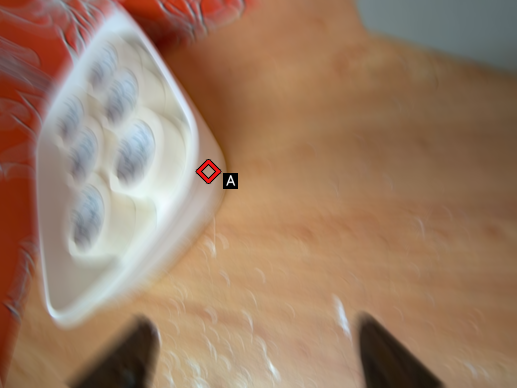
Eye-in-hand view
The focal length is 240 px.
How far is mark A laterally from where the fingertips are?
left: 56 millimeters

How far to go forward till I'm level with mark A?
202 millimeters

